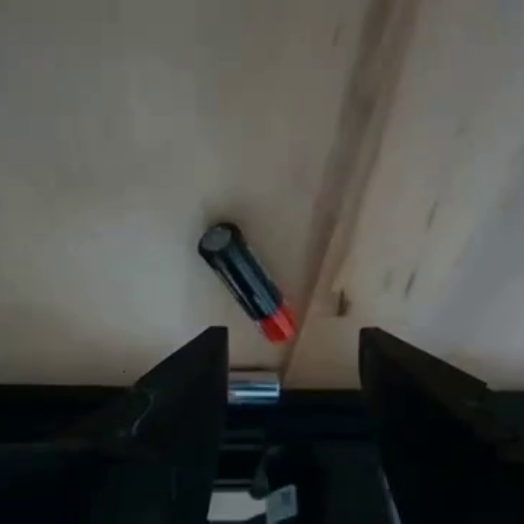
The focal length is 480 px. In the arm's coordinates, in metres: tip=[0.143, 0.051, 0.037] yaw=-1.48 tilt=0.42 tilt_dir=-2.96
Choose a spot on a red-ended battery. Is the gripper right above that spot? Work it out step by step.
Red-ended battery: pixel (223, 249)
Where the gripper would land: (275, 222)
Gap right in the picture: about -0.015 m
Gap up in the picture: about -0.004 m
Picture right, in the arm's axes = (cos(yaw), sin(yaw)) = (cos(-1.48), sin(-1.48)) = (0.091, -0.996)
Picture up, in the arm's axes = (-sin(yaw), cos(yaw)) = (0.996, 0.091)
Move = gap right * picture right + gap up * picture up = -0.015 * (0.091, -0.996) + (-0.004) * (0.996, 0.091) = (-0.005, 0.015) m
New position = tip + move = (0.143, 0.051) + (-0.005, 0.015) = (0.138, 0.066) m
Distance to move = sqrt((-0.005)^2 + 0.015^2) = 0.016 m
Lined up (within 0.02 m)? 0.016 < 0.02, so yes
